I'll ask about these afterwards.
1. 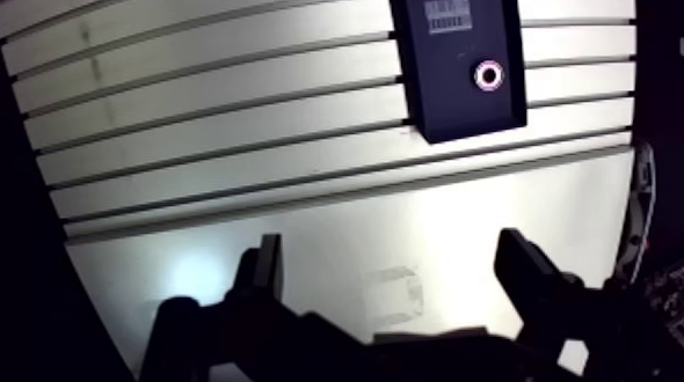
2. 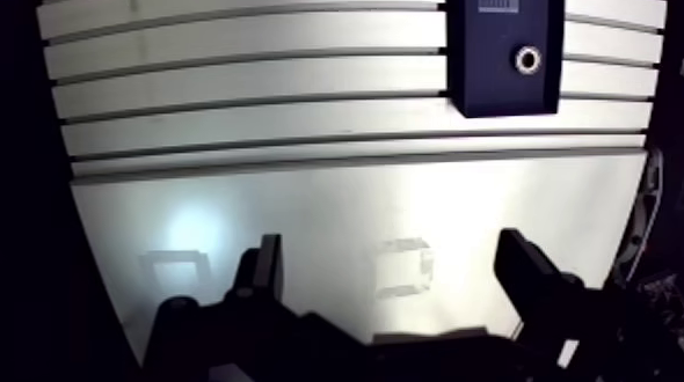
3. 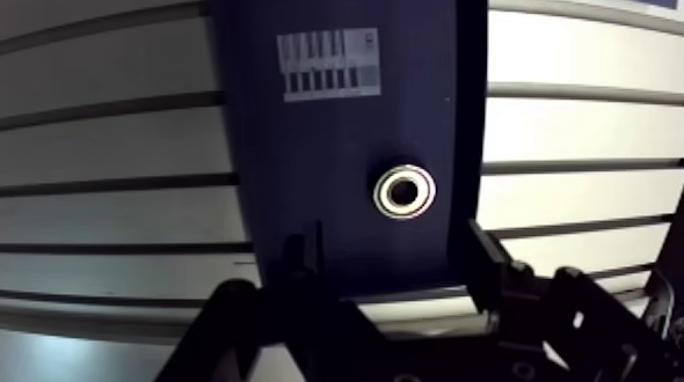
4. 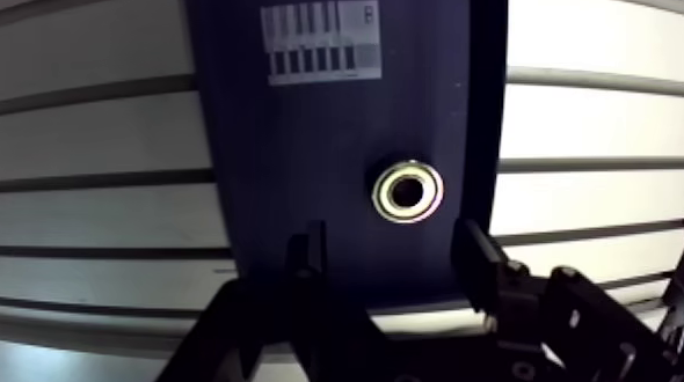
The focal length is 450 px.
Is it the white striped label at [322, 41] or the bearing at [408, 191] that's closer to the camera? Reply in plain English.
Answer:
In the depth comparison of the white striped label at [322, 41] and the bearing at [408, 191], the closer one is the white striped label.
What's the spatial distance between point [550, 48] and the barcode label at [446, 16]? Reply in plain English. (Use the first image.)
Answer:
The 3D distance between point [550, 48] and the barcode label at [446, 16] comes to 14.2 cm.
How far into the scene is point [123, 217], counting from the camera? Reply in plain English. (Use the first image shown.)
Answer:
In camera coordinates, point [123, 217] has a depth of 51.0 cm.
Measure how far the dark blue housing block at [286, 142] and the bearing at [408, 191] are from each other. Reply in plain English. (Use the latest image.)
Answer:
The dark blue housing block at [286, 142] and the bearing at [408, 191] are 6.4 cm apart.
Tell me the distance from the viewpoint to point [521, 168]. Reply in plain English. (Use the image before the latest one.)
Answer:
The range from the camera to point [521, 168] is 26.8 cm.
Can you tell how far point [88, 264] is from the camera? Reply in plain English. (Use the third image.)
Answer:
The camera is separated from point [88, 264] by 28.1 cm.
